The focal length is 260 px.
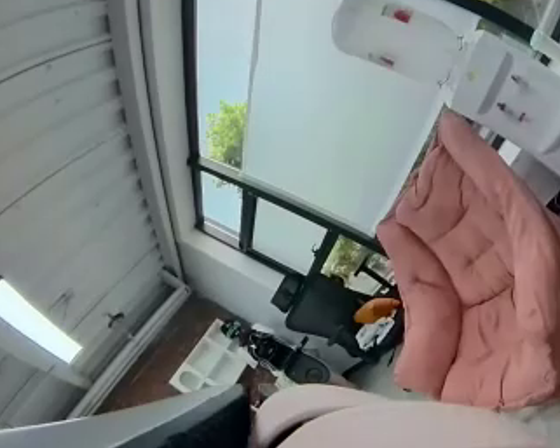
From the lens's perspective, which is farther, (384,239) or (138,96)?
(138,96)

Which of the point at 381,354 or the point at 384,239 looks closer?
the point at 384,239

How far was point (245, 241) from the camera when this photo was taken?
304.6 cm

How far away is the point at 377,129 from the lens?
1.736 m

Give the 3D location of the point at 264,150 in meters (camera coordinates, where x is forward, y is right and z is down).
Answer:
(2.270, -0.129, -0.630)

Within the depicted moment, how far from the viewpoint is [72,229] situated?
192.7cm

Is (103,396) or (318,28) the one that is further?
(103,396)

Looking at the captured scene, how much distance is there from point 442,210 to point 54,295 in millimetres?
2942

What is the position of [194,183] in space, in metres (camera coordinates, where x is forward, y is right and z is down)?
(2.913, -0.954, -0.466)

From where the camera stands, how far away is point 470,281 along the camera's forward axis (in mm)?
913

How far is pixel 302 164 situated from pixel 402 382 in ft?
5.712

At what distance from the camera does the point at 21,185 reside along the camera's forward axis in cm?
139.0

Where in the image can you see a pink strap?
(440, 443)

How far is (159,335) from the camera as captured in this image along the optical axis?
3.292 meters

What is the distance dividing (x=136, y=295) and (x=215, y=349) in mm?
1296

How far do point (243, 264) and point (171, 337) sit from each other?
61.72 inches

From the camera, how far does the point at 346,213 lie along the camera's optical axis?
2.267m

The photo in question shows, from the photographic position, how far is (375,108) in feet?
5.442
